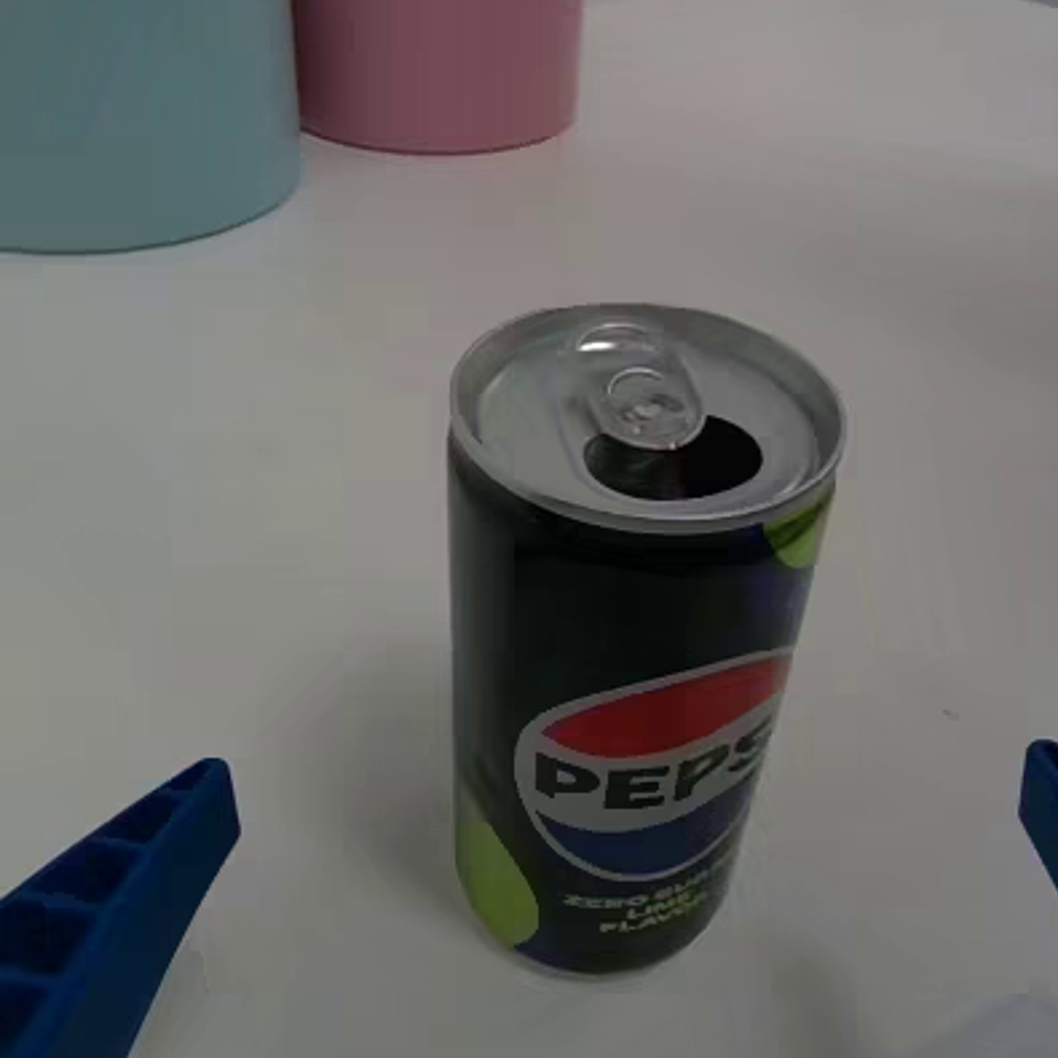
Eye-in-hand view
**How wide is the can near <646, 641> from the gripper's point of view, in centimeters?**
Something like 4.9 cm.

